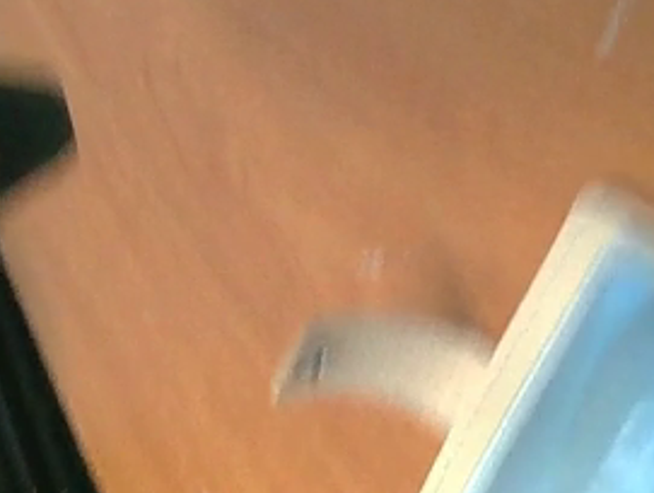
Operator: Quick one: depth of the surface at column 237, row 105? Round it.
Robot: Around 31 centimeters
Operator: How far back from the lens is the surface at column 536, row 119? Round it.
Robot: Around 22 centimeters
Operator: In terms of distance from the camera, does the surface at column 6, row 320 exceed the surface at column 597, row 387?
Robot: Yes
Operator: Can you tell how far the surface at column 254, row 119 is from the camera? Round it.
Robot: Around 30 centimeters
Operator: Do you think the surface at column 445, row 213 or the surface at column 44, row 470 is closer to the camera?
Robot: The surface at column 445, row 213
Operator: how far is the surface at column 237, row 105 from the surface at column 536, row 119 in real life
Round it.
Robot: Around 12 centimeters
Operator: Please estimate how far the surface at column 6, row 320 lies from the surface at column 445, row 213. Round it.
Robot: Around 25 centimeters
